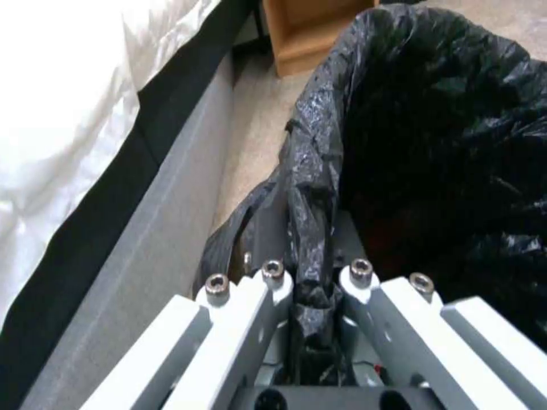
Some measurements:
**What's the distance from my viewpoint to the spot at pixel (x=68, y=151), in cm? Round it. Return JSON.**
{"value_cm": 34}

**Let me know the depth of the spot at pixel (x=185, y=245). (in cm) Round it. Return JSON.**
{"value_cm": 59}

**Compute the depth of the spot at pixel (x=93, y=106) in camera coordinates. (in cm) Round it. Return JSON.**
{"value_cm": 36}

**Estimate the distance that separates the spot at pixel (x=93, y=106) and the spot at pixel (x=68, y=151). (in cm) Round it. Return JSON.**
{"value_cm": 6}

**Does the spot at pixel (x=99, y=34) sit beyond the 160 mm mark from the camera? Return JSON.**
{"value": true}

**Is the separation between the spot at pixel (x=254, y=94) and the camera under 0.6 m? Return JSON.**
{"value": false}

